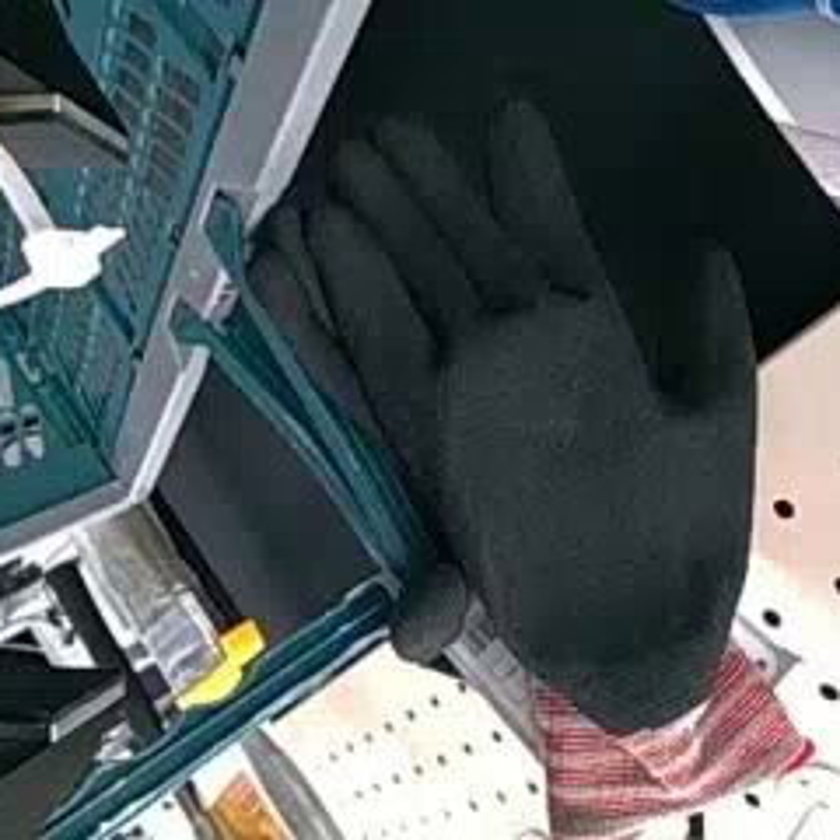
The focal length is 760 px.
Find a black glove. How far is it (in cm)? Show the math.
Pixel: (565, 421)
Endpoints: (385, 127), (733, 609)
Size in the image = sqrt((733 - 385)^2 + (609 - 127)^2) = 594 px
Physical size: about 17.0 cm
Depth = focal length * physical size / size in the image = 760 * 17.0 / 594 = 21.8 cm
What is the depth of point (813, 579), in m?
0.239
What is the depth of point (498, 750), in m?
0.379
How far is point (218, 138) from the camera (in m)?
0.208
